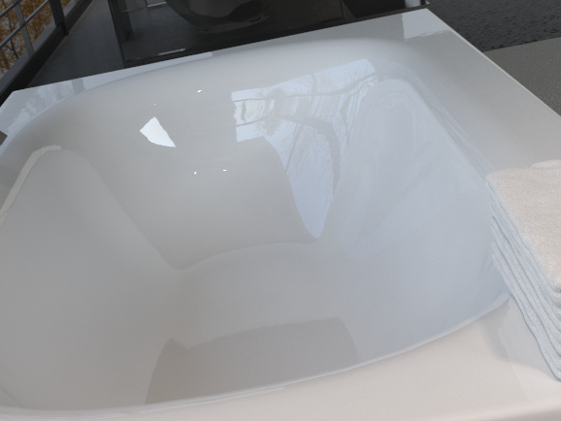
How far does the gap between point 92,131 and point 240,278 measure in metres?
0.61

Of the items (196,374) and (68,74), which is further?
(68,74)

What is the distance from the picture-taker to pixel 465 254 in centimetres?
159

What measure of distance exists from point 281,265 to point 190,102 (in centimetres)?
58

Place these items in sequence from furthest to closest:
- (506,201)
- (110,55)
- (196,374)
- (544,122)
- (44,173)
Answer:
(110,55) → (44,173) → (196,374) → (544,122) → (506,201)

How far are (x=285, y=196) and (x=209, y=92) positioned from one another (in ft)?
1.26

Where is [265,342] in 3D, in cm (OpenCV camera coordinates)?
(-4, 31, 200)

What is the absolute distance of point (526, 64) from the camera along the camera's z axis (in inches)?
145

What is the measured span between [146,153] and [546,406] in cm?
179

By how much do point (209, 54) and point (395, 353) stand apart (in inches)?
69.8

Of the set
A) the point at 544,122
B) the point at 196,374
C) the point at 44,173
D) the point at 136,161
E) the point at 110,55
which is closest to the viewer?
the point at 544,122

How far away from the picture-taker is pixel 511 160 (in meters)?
1.52

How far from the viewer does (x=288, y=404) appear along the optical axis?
3.21ft

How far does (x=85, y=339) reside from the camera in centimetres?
184

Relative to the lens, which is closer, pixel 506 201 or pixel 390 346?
pixel 506 201

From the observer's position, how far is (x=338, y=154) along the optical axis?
2463 mm

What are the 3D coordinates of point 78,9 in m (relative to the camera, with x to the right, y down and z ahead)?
(-0.89, -0.89, 3.76)

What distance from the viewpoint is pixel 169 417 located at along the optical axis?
3.25 ft

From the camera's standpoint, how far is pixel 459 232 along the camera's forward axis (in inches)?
64.6

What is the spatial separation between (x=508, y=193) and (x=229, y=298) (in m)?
1.23

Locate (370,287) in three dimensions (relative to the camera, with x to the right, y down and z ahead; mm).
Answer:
(209, 181, 2030)

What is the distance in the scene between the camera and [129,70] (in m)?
2.67
